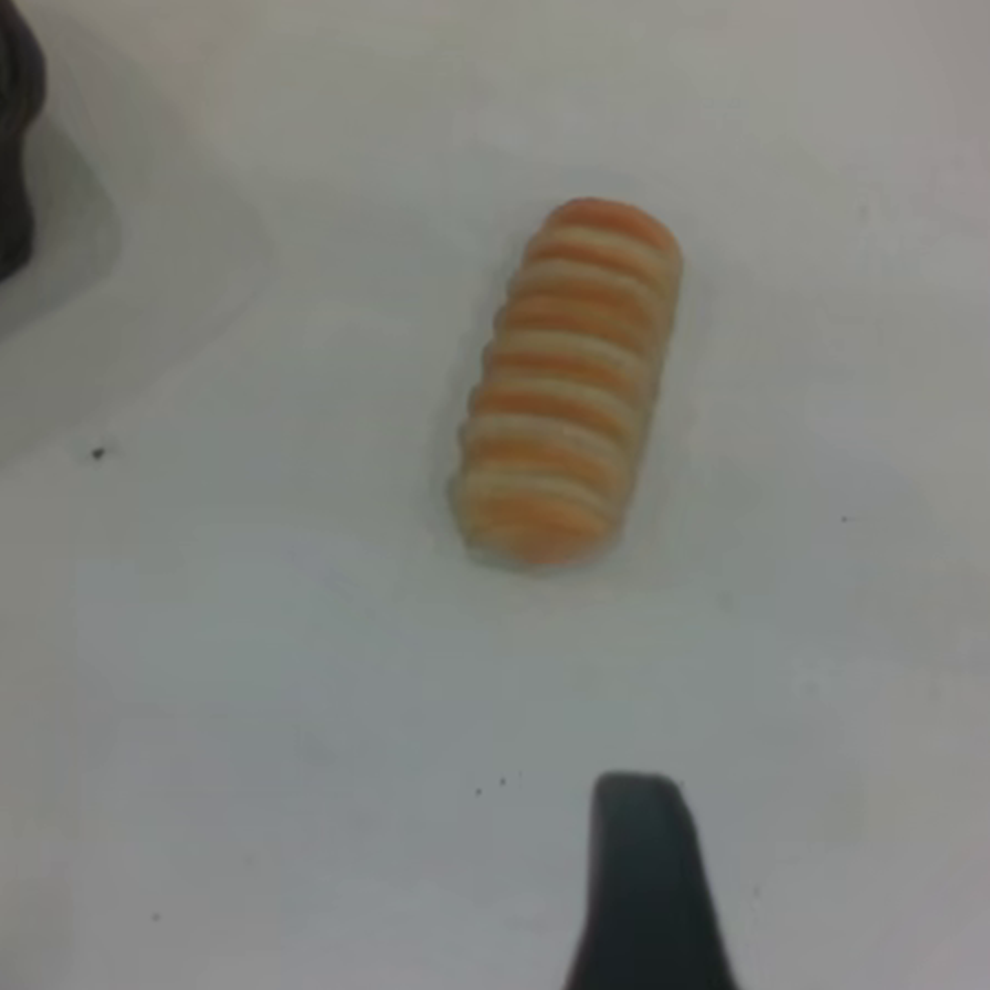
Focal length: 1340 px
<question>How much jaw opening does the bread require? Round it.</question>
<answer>0.06m.</answer>
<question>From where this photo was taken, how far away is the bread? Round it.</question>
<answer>0.46m.</answer>
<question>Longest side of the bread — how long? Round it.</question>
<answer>0.14m.</answer>
